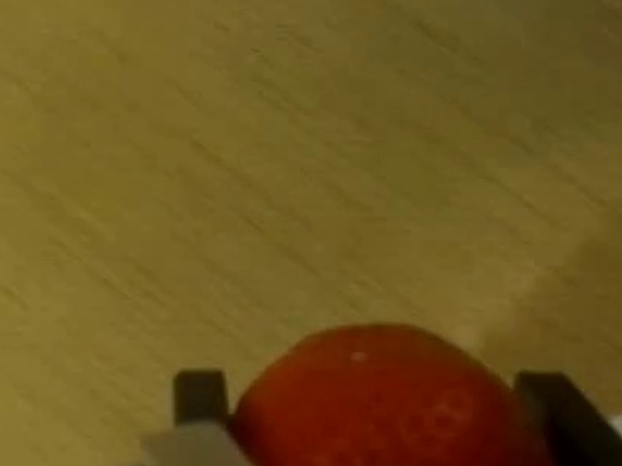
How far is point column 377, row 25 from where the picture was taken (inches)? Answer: about 10.8in
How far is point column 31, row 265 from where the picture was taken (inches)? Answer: about 11.3in
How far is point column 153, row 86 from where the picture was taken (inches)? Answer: about 11.1in
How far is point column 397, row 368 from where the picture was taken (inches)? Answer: about 5.5in
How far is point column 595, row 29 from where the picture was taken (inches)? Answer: about 10.5in
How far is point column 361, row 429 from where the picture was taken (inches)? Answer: about 5.2in
